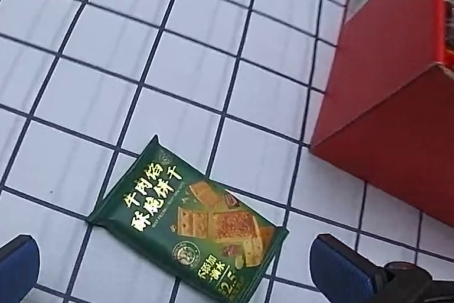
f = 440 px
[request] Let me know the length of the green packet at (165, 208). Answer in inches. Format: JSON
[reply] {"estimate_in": 3.2}
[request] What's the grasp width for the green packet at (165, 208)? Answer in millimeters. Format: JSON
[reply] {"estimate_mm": 48}
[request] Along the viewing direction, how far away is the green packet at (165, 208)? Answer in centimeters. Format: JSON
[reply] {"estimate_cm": 20.1}
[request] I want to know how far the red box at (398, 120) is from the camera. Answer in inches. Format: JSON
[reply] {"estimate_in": 7.1}
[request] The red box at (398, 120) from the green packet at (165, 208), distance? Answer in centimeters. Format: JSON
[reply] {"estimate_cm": 11.3}
